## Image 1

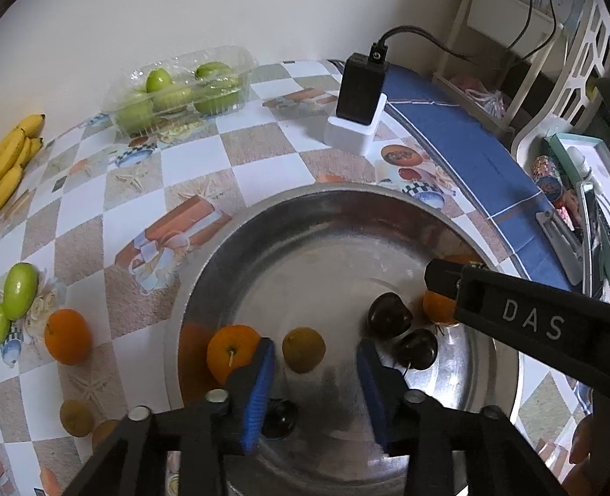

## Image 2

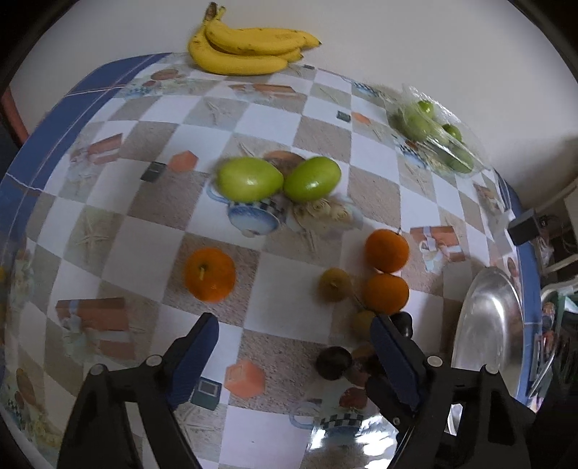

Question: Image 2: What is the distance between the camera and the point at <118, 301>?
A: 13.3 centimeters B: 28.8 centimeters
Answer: A: 13.3 centimeters

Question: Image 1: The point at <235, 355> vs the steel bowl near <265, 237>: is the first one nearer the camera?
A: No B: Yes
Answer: B: Yes

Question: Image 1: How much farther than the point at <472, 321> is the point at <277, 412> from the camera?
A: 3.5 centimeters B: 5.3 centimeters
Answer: B: 5.3 centimeters

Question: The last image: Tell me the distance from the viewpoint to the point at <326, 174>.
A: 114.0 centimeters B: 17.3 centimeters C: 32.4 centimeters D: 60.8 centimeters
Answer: B: 17.3 centimeters

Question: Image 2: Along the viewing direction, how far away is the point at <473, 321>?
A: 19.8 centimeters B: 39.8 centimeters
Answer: A: 19.8 centimeters

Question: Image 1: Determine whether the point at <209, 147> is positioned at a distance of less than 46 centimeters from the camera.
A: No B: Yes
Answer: B: Yes

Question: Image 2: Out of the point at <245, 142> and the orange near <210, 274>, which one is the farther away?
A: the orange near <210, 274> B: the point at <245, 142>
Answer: B: the point at <245, 142>

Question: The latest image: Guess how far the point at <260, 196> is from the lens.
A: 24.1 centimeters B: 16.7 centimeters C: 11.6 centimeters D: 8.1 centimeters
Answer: B: 16.7 centimeters

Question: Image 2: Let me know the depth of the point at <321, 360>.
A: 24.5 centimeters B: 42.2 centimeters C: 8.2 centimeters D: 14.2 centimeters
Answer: D: 14.2 centimeters

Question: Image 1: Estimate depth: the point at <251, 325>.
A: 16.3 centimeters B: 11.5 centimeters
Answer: A: 16.3 centimeters

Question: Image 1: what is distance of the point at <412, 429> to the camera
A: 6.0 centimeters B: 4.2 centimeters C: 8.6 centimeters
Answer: A: 6.0 centimeters

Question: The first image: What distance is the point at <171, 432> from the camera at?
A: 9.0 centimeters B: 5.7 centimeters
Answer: B: 5.7 centimeters

